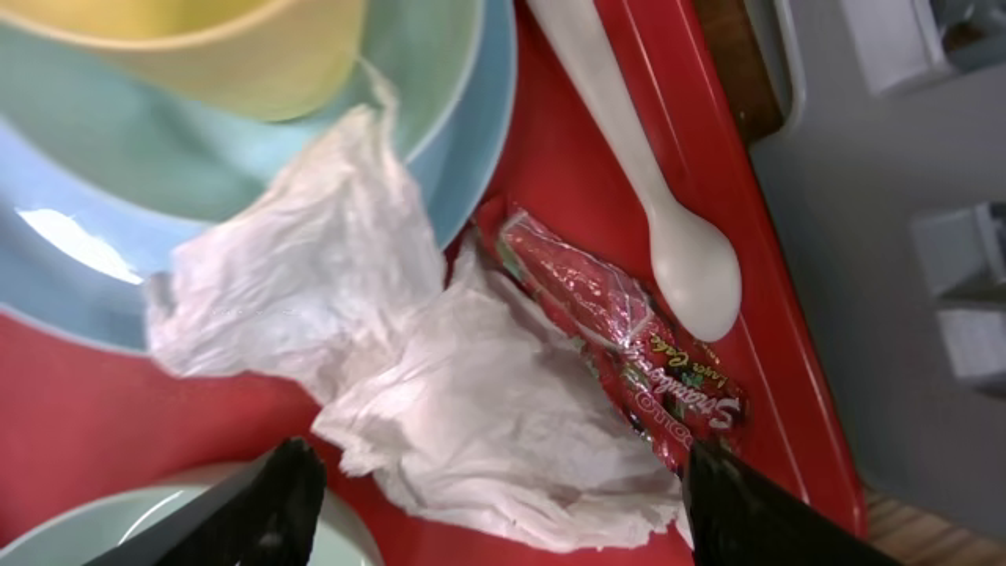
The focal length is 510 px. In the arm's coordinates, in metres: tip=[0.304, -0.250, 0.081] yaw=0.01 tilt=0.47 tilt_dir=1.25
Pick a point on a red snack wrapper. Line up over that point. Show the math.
Red snack wrapper: at (679, 401)
Spot straight below the gripper: (469, 395)
Gap right in the picture ~ 0.076 m
Gap up in the picture ~ -0.009 m
Picture right, in the arm's axes = (cos(yaw), sin(yaw)) = (cos(0.01), sin(0.01)) = (1.000, 0.010)
Picture up, in the arm's axes = (-sin(yaw), cos(yaw)) = (-0.010, 1.000)
Move = gap right * picture right + gap up * picture up = 0.076 * (1.000, 0.010) + (-0.009) * (-0.010, 1.000) = (0.076, -0.008) m
Goal = tip + move = (0.304, -0.250) + (0.076, -0.008) = (0.380, -0.258) m
Distance to move = sqrt(0.076**2 + (-0.008)**2) = 0.076 m
Lined up to begin with (within 0.02 m)? 0.076 >= 0.02, so no
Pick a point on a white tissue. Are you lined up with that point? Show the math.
White tissue: at (302, 297)
Spot straight below the gripper: (469, 395)
Gap right in the picture ~ -0.045 m
Gap up in the picture ~ 0.028 m
Picture right, in the arm's axes = (cos(yaw), sin(yaw)) = (cos(0.01), sin(0.01)) = (1.000, 0.010)
Picture up, in the arm's axes = (-sin(yaw), cos(yaw)) = (-0.010, 1.000)
Move = gap right * picture right + gap up * picture up = -0.045 * (1.000, 0.010) + 0.028 * (-0.010, 1.000) = (-0.045, 0.028) m
Goal = tip + move = (0.304, -0.250) + (-0.045, 0.028) = (0.259, -0.222) m
Distance to move = sqrt((-0.045)**2 + 0.028**2) = 0.053 m
Lined up (within 0.02 m)? 0.053 >= 0.02, so no
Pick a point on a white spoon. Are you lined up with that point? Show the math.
White spoon: at (693, 258)
Spot straight below the gripper: (469, 395)
Gap right in the picture ~ 0.084 m
Gap up in the picture ~ 0.041 m
Picture right, in the arm's axes = (cos(yaw), sin(yaw)) = (cos(0.01), sin(0.01)) = (1.000, 0.010)
Picture up, in the arm's axes = (-sin(yaw), cos(yaw)) = (-0.010, 1.000)
Move = gap right * picture right + gap up * picture up = 0.084 * (1.000, 0.010) + 0.041 * (-0.010, 1.000) = (0.084, 0.042) m
Goal = tip + move = (0.304, -0.250) + (0.084, 0.042) = (0.388, -0.208) m
Distance to move = sqrt(0.084**2 + 0.042**2) = 0.094 m
Lined up (within 0.02 m)? 0.094 >= 0.02, so no
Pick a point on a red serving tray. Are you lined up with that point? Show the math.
Red serving tray: at (110, 425)
Spot straight below the gripper: (469, 395)
Gap right in the picture ~ -0.113 m
Gap up in the picture ~ -0.014 m
Picture right, in the arm's axes = (cos(yaw), sin(yaw)) = (cos(0.01), sin(0.01)) = (1.000, 0.010)
Picture up, in the arm's axes = (-sin(yaw), cos(yaw)) = (-0.010, 1.000)
Move = gap right * picture right + gap up * picture up = -0.113 * (1.000, 0.010) + (-0.014) * (-0.010, 1.000) = (-0.113, -0.015) m
Goal = tip + move = (0.304, -0.250) + (-0.113, -0.015) = (0.191, -0.265) m
Distance to move = sqrt((-0.113)**2 + (-0.015)**2) = 0.114 m
Lined up (within 0.02 m)? 0.114 >= 0.02, so no
